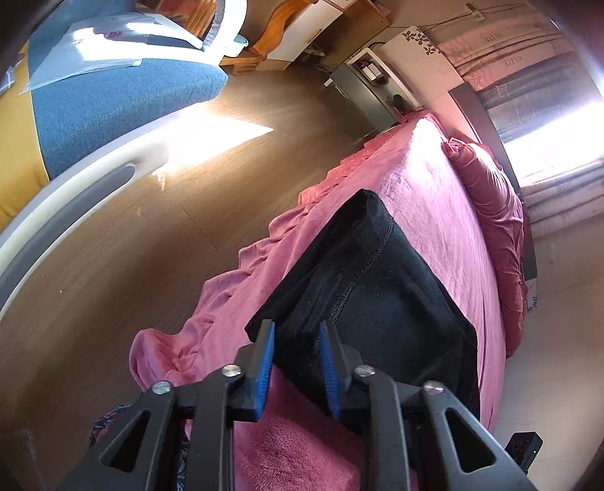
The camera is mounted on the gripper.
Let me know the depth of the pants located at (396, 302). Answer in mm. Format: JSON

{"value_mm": 195}

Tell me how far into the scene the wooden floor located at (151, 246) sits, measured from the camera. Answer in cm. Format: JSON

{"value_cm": 50.6}

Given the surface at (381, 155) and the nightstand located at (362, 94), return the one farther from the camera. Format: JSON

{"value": "nightstand located at (362, 94)"}

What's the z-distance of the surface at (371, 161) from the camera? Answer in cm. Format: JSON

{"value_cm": 51.5}

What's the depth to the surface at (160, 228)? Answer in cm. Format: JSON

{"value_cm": 52.8}

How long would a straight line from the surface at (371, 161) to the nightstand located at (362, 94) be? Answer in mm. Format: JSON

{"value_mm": 1064}

